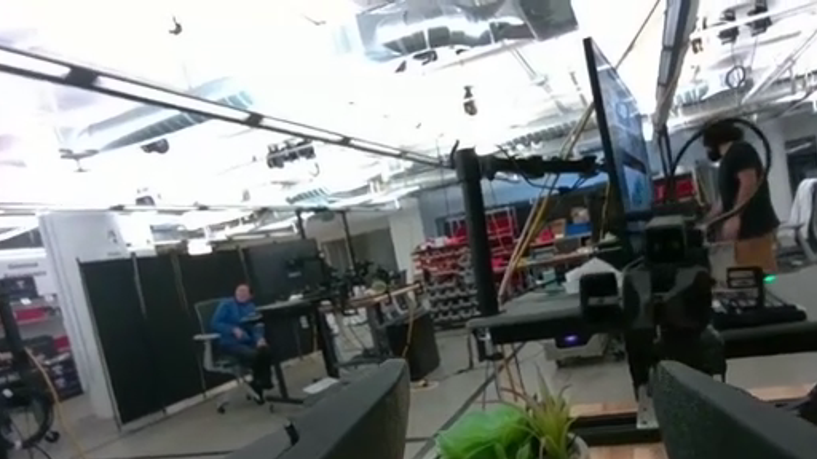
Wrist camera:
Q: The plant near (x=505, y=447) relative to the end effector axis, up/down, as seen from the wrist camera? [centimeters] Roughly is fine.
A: 24 down
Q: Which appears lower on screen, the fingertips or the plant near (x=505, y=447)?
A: the plant near (x=505, y=447)
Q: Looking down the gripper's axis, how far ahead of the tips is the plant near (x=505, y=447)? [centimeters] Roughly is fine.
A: 29
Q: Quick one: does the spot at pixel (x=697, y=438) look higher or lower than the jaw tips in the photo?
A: lower
